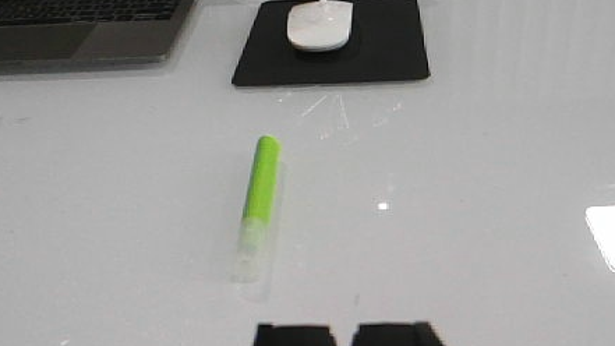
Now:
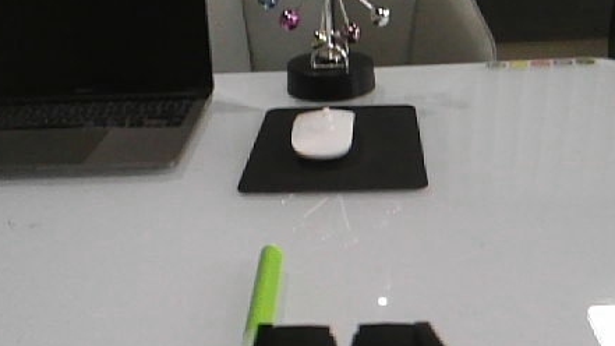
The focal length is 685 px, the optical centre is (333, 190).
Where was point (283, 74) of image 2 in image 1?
out of view
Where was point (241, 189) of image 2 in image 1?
[236, 82]
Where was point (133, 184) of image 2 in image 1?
[123, 79]
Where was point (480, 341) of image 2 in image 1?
[480, 228]
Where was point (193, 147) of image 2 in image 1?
[184, 41]
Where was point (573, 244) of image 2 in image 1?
[578, 134]
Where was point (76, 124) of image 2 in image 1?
[62, 18]
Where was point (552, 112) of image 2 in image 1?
[560, 1]
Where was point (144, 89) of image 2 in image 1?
out of view
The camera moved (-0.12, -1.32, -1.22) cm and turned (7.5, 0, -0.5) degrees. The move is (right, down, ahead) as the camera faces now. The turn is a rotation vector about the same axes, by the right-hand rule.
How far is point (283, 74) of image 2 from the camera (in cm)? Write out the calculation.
Same point in image 1: out of view, so can't triangulate
Depth by eye ≈ 87.9 cm
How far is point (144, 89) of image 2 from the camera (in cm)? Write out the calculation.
Same point in image 1: out of view, so can't triangulate
Depth by eye ≈ 80.5 cm
